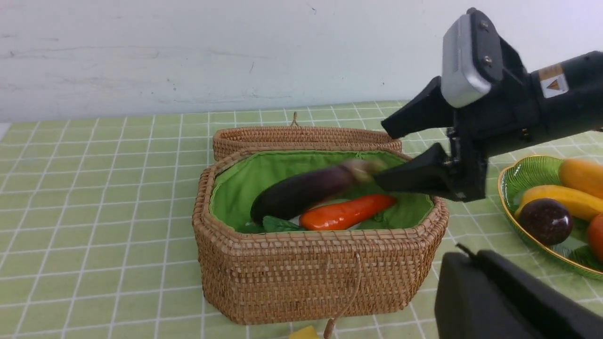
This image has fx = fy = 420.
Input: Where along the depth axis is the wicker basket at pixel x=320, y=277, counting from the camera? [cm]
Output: roughly 41.6 centimeters
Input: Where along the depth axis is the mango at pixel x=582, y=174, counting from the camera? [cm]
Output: roughly 62.1 centimeters
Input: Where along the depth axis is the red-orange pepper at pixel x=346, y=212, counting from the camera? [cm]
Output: roughly 51.2 centimeters
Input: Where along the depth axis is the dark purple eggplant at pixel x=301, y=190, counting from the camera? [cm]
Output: roughly 49.0 centimeters
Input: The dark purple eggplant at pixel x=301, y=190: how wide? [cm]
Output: roughly 3.9 centimeters
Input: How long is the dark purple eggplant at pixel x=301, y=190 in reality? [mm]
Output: roughly 163 millimeters
